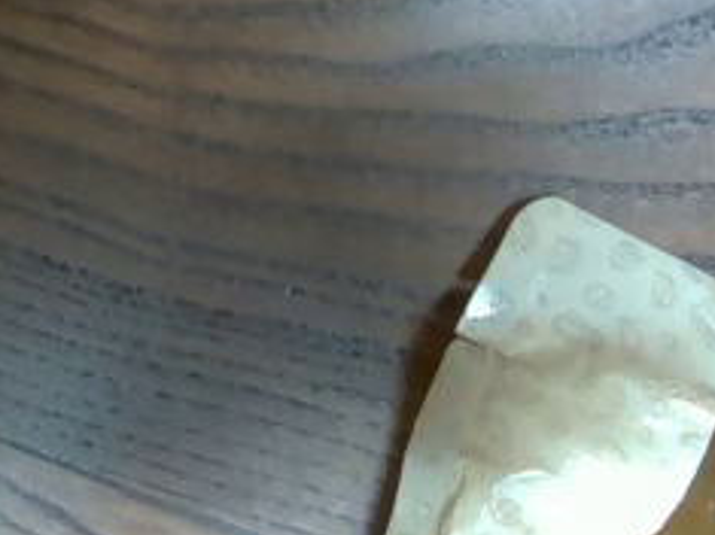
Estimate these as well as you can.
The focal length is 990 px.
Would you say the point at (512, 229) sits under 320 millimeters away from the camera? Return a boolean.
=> True
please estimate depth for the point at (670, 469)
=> From the viewpoint of this photo, the point at (670, 469) is 166 millimeters away.
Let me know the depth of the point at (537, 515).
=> The point at (537, 515) has a depth from the camera of 164 millimeters.
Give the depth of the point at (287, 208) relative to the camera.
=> Seen from the camera, the point at (287, 208) lies at a depth of 167 millimeters.
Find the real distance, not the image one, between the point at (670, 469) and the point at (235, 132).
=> The vector from the point at (670, 469) to the point at (235, 132) has a length of 89 millimeters.
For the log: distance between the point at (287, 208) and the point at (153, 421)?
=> The point at (287, 208) and the point at (153, 421) sit about 48 millimeters from each other.
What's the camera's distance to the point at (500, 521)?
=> The distance from the camera to the point at (500, 521) is 163 millimeters.
